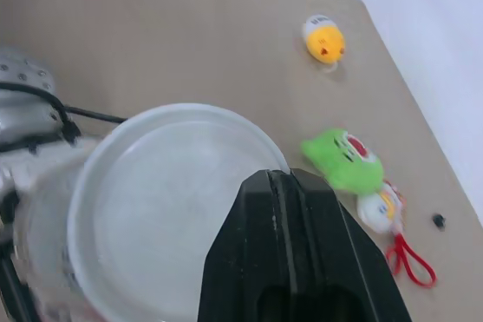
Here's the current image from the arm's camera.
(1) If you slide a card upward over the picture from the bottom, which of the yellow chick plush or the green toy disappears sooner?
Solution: The green toy
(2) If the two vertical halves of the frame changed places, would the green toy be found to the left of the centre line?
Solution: Yes
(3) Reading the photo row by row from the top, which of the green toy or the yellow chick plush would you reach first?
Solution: The yellow chick plush
